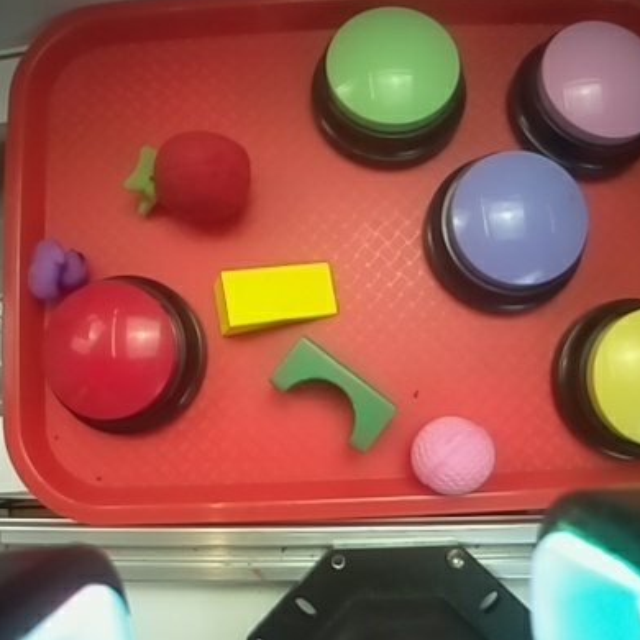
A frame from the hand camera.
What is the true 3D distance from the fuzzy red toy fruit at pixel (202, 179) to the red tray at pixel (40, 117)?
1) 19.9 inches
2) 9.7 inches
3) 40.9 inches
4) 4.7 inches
4
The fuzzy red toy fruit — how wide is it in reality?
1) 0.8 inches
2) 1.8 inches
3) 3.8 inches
2
